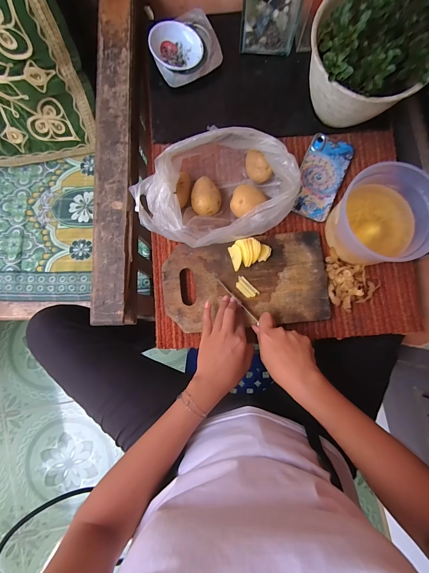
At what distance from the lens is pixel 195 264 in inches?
18.77

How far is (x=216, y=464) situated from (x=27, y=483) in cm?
102.9

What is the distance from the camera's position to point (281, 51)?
0.506 meters

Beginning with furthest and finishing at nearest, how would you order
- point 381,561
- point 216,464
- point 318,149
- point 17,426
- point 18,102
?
point 17,426 → point 18,102 → point 318,149 → point 216,464 → point 381,561

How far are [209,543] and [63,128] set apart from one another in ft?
2.683

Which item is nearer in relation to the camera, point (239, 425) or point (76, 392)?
point (239, 425)

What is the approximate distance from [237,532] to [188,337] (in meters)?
0.298

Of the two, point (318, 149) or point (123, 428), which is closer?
point (123, 428)

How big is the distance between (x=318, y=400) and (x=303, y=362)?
0.159 ft

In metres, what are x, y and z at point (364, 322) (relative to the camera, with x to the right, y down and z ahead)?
(0.254, 0.060, 0.470)

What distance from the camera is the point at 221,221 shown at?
479 millimetres

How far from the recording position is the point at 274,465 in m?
0.299

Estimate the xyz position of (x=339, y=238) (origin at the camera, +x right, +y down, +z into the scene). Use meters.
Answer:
(0.198, -0.076, 0.439)

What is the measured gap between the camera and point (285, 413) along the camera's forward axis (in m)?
0.512

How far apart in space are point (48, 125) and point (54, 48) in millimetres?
172

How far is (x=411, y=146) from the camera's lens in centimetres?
49.9

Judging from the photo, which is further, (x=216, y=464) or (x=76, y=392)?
(x=76, y=392)

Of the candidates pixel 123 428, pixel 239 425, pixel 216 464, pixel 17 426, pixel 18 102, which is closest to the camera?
pixel 216 464

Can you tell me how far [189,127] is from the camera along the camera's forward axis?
0.513m

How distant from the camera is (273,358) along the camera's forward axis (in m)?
0.385

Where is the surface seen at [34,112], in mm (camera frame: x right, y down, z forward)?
(-406, -392, 627)

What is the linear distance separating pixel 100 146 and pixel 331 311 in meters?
0.482

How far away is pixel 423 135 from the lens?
19.22 inches
